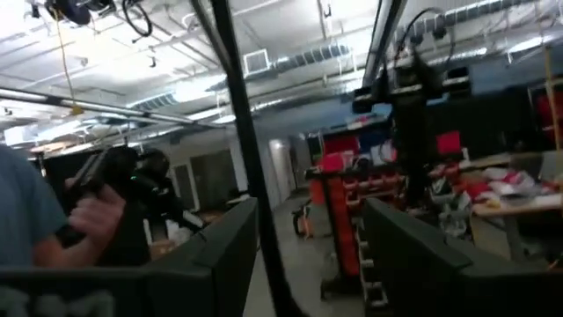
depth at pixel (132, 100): 4.55 m.
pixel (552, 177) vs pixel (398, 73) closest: Pixel (398, 73).
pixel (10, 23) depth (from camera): 2.63 m.
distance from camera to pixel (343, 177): 2.33 m.
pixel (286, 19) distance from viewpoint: 3.41 m.
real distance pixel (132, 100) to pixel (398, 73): 4.92 m.
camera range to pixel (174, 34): 3.27 m.
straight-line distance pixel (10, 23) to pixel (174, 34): 1.44 m.
